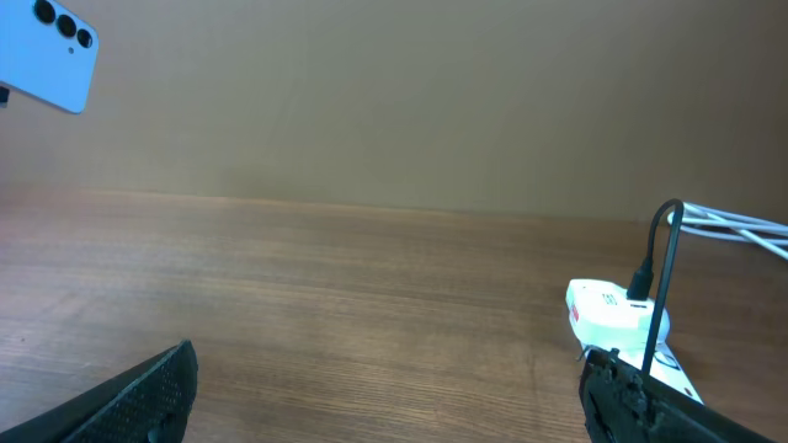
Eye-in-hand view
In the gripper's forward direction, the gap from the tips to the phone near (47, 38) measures 18 cm.
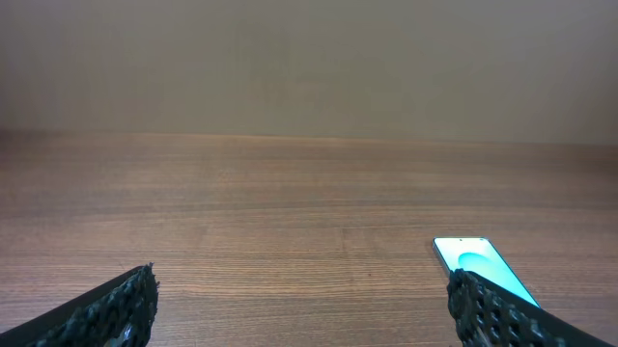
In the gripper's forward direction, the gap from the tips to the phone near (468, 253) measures 21 cm.
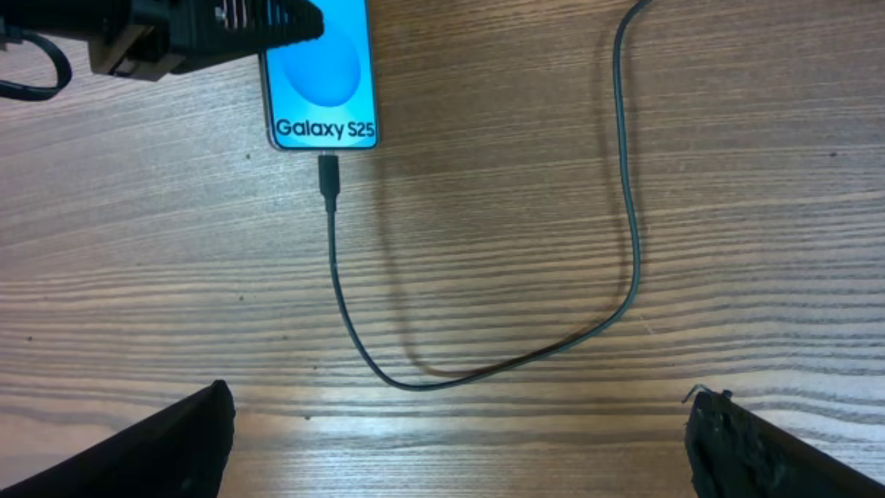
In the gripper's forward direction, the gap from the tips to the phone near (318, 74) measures 23 cm.
